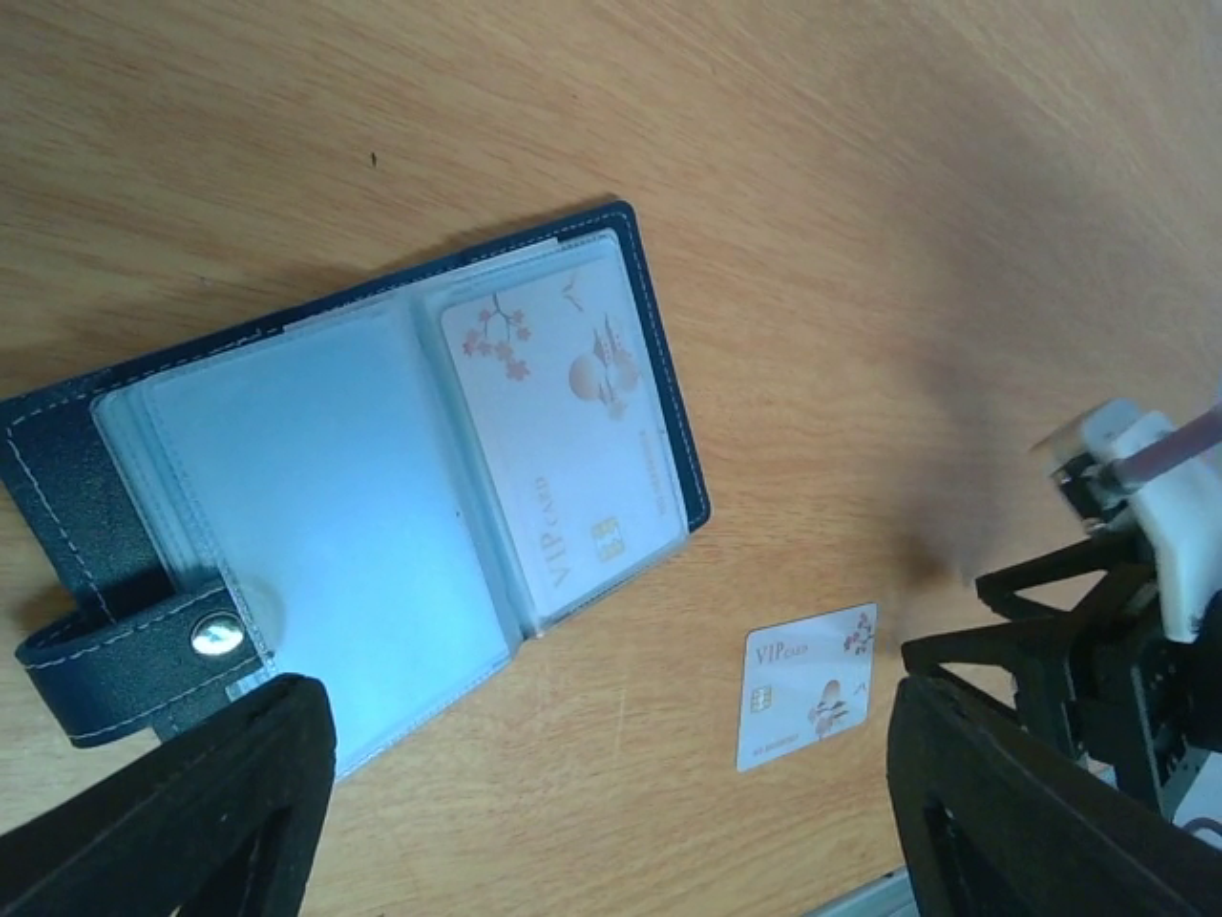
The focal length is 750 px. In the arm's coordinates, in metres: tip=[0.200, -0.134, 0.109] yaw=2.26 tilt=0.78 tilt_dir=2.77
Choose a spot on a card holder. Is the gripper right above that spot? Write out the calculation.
Card holder: at (405, 469)
Where the gripper would land: (347, 576)
Offset right in the image: about 0.014 m
Offset up in the image: about 0.022 m
Image right, in the arm's axes = (cos(yaw), sin(yaw)) = (cos(2.26), sin(2.26)) = (-0.636, 0.772)
Image up, in the arm's axes = (-sin(yaw), cos(yaw)) = (-0.772, -0.636)
Move = offset right * image right + offset up * image up = 0.014 * (-0.636, 0.772) + 0.022 * (-0.772, -0.636) = (-0.026, -0.003) m
Goal = tip + move = (0.200, -0.134) + (-0.026, -0.003) = (0.174, -0.137) m
Distance to move = sqrt((-0.026)^2 + (-0.003)^2) = 0.026 m
Lined up (within 0.02 m)? 0.026 >= 0.02, so no
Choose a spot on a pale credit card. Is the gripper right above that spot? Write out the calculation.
Pale credit card: at (548, 354)
Where the gripper would land: (347, 576)
Offset right in the image: about 0.056 m
Offset up in the image: about 0.049 m
Image right, in the arm's axes = (cos(yaw), sin(yaw)) = (cos(2.26), sin(2.26)) = (-0.636, 0.772)
Image up, in the arm's axes = (-sin(yaw), cos(yaw)) = (-0.772, -0.636)
Move = offset right * image right + offset up * image up = 0.056 * (-0.636, 0.772) + 0.049 * (-0.772, -0.636) = (-0.073, 0.012) m
Goal = tip + move = (0.200, -0.134) + (-0.073, 0.012) = (0.127, -0.122) m
Distance to move = sqrt((-0.073)^2 + 0.012^2) = 0.074 m
Lined up (within 0.02 m)? 0.074 >= 0.02, so no
